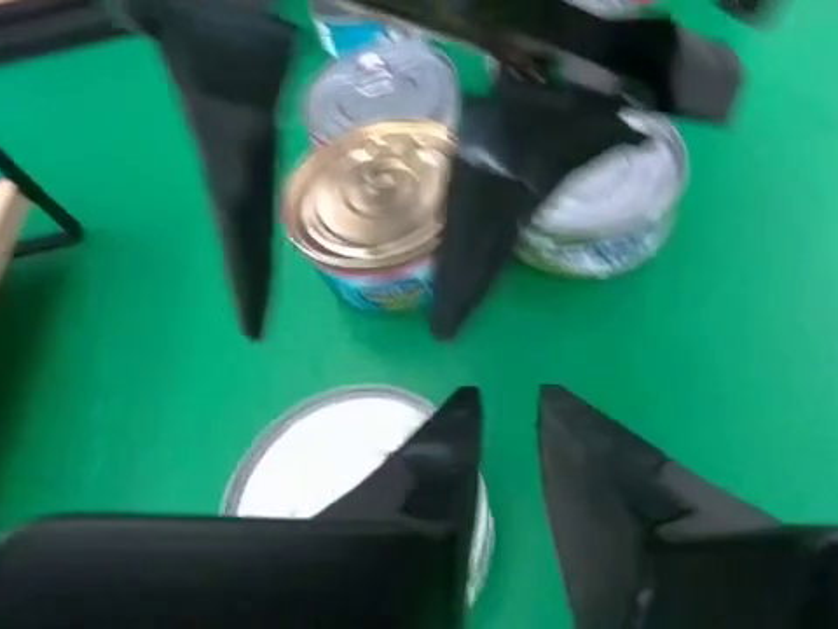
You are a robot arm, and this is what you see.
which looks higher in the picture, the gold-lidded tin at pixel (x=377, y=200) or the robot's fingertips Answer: the gold-lidded tin at pixel (x=377, y=200)
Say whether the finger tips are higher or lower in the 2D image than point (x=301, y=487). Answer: higher
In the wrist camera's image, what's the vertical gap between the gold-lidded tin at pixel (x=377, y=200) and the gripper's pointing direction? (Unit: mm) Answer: up 21
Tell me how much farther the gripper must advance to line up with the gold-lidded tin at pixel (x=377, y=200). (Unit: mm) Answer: 147
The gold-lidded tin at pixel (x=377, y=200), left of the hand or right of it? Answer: left
